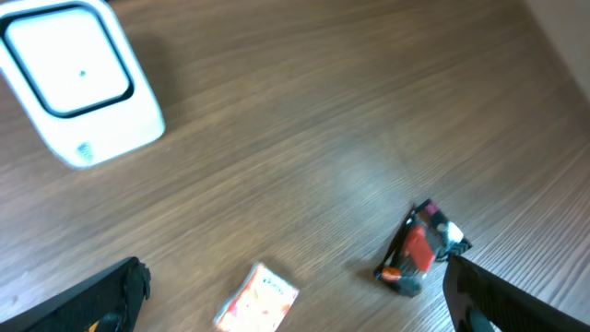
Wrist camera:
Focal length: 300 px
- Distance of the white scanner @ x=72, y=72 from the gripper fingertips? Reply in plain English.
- From the end effector fingertips to the white scanner @ x=72, y=72 it is 25.8 cm.
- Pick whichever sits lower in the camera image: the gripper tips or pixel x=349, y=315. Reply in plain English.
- Pixel x=349, y=315 is lower in the camera image.
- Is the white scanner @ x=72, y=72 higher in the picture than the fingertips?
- Yes.
